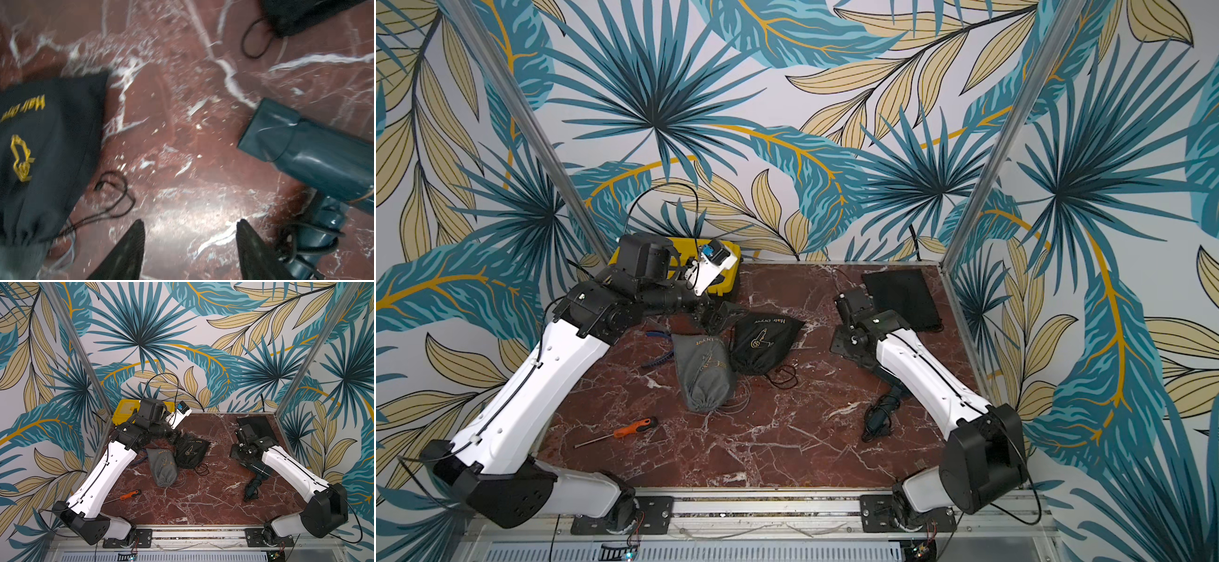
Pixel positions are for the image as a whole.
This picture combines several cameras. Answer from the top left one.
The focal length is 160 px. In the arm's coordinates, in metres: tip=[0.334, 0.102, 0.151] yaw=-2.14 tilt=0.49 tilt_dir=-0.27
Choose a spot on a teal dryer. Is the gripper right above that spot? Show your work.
Teal dryer: at (333, 170)
Spot straight below the gripper: (205, 174)
Offset right in the image ≈ 0.127 m
Offset up in the image ≈ 0.023 m
Image right, in the arm's axes = (cos(yaw), sin(yaw)) = (cos(-2.14), sin(-2.14)) = (-0.539, -0.842)
Image up, in the arm's axes = (-sin(yaw), cos(yaw)) = (0.842, -0.539)
Move = offset right × image right + offset up × image up = 0.127 × (-0.539, -0.842) + 0.023 × (0.842, -0.539) = (-0.049, -0.119) m
Goal = tip + move = (0.334, 0.102) + (-0.049, -0.119) = (0.285, -0.017) m
Length of the move = √((-0.049)² + (-0.119)²) = 0.129 m
Lined up (within 0.02 m)? 0.129 ≥ 0.02, so no
